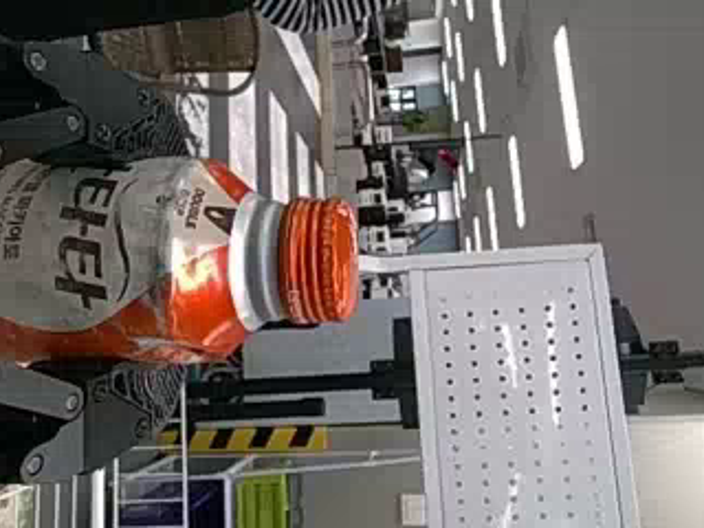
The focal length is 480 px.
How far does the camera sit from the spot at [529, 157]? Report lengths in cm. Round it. 554 cm
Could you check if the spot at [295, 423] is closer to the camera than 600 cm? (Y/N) Y
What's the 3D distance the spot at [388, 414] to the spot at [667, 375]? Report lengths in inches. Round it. 44 in
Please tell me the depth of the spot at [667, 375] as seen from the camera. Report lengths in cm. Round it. 127 cm
